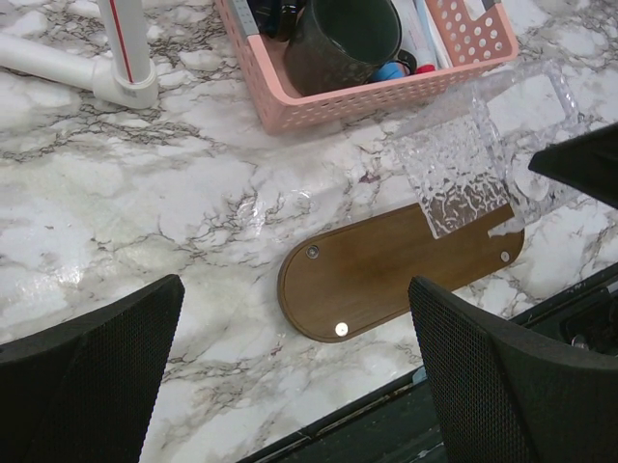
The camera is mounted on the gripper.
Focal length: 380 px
### Are my fingertips within 32 centimetres of the pink basket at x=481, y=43?
A: Yes
B: No
B

### How far off is the dark wooden tray at x=349, y=275 from the hand's fingertips?
A: 12.7 centimetres
B: 7.5 centimetres
C: 4.5 centimetres
D: 21.4 centimetres
D

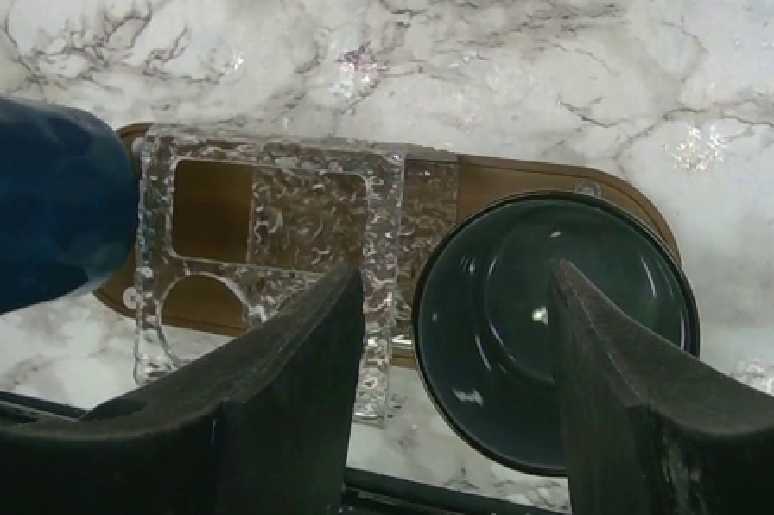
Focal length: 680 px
### Are my fingertips within 9.4 centimetres of the dark blue cup at x=28, y=182?
A: No
B: Yes
A

### How far off is the brown tray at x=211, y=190 from the hand's fingertips?
A: 12.9 centimetres
B: 22.2 centimetres
B

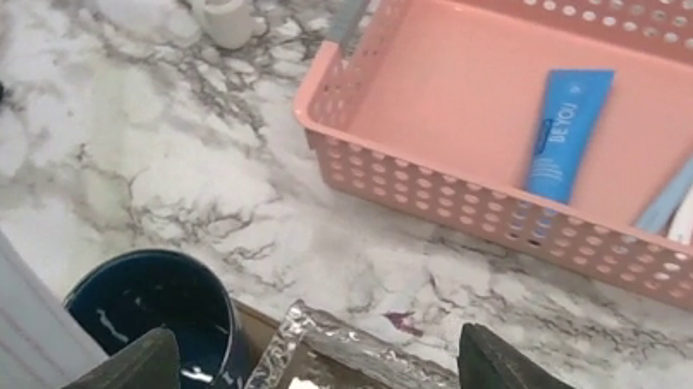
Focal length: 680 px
### Are my fingertips within 70 centimetres of the pink basket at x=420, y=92?
A: Yes
B: No
A

### How far off is the blue tube from the hand's fingertips?
A: 38.0 centimetres
B: 75.0 centimetres
C: 9.7 centimetres
D: 19.2 centimetres
A

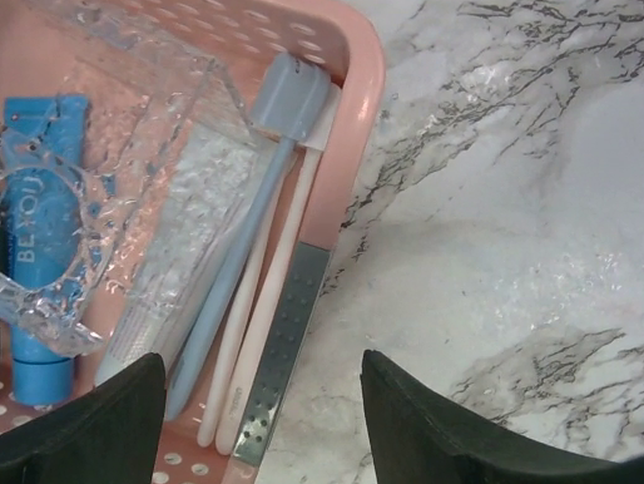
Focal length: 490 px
### Are my fingertips within 6 centimetres of the blue toothpaste tube?
A: No
B: Yes
A

### How far off is the white toothbrush at x=226, y=429 from the hand's fingertips?
A: 11.9 centimetres
B: 7.1 centimetres
A

